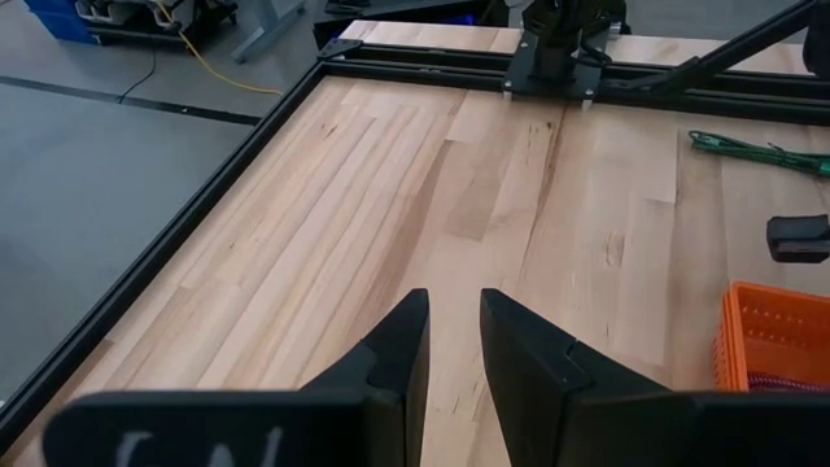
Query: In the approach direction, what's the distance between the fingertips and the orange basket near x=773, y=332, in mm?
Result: around 191 mm
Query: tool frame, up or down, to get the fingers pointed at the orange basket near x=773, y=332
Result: down
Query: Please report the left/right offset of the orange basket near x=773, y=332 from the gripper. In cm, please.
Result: 27 cm to the right
